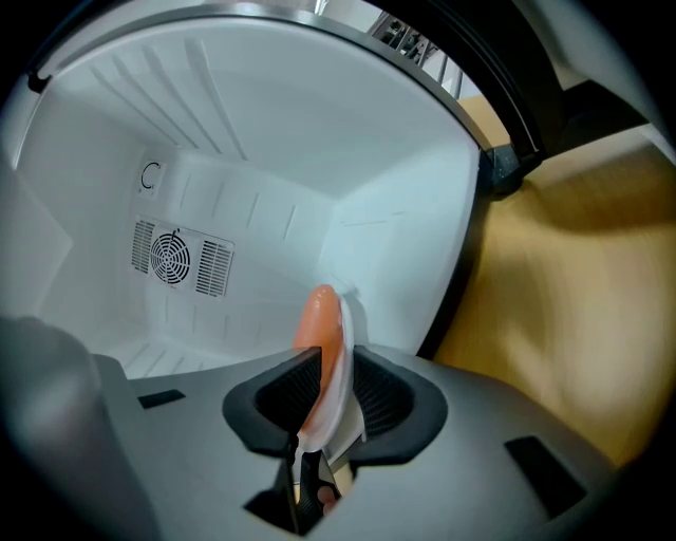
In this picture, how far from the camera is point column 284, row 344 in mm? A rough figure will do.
About 284 millimeters.
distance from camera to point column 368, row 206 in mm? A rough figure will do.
Close to 159 millimeters.
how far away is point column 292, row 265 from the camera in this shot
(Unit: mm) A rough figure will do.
264 millimeters, roughly.
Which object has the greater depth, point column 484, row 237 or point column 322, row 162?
Point column 322, row 162 is farther.
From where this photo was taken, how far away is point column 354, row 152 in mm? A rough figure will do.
122 millimeters or so.
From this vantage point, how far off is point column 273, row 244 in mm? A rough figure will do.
248 millimeters, roughly.
